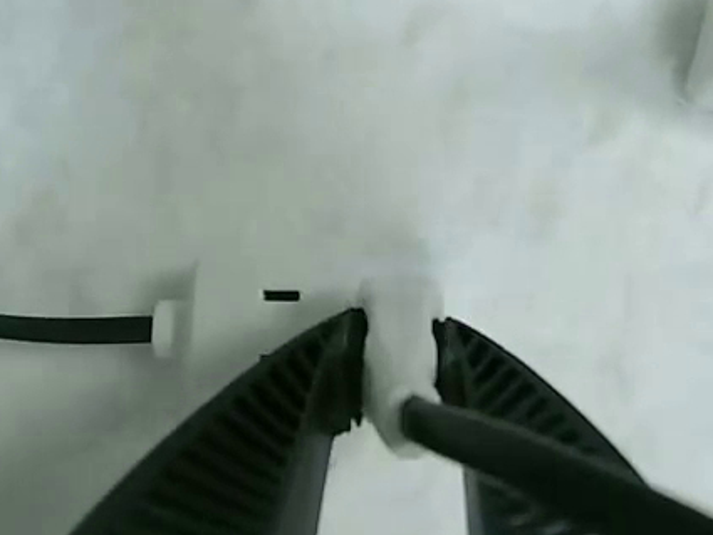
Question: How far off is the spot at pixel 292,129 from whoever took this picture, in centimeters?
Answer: 16.8 cm

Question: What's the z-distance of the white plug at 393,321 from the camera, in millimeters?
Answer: 132 mm

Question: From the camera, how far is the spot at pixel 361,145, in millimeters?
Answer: 167 mm

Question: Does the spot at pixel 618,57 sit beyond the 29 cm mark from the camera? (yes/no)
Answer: No

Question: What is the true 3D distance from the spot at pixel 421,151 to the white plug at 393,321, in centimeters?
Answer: 4.9 cm

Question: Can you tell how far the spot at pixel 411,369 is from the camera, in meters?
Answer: 0.123 m

